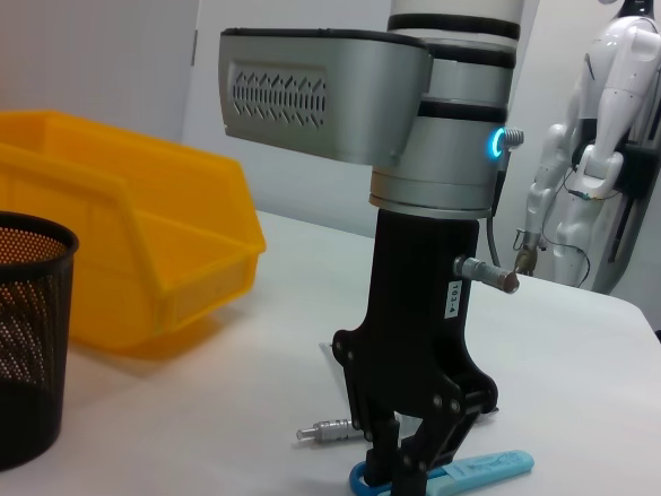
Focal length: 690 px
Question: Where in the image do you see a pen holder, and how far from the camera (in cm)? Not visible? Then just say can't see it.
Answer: 8,331, 31 cm

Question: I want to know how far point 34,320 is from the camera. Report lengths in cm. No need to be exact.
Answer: 31 cm

